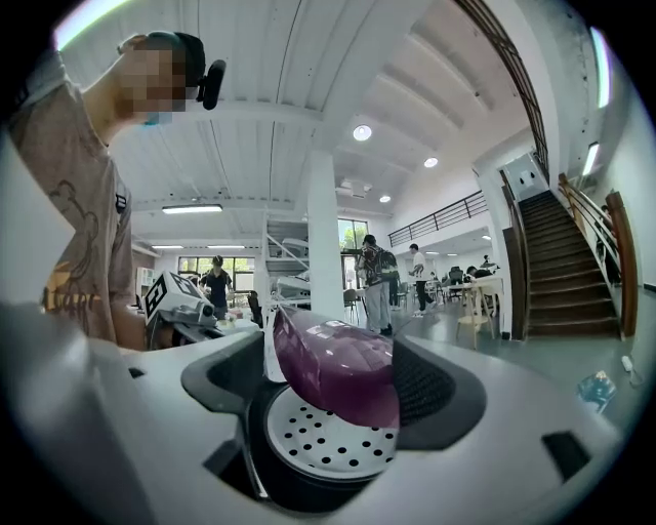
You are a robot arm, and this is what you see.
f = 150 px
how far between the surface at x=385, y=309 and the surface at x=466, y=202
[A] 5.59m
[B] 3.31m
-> A
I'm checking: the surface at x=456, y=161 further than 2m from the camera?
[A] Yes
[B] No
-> A
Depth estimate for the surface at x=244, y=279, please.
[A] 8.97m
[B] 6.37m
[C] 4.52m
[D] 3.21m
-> B
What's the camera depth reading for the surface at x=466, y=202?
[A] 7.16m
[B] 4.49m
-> B
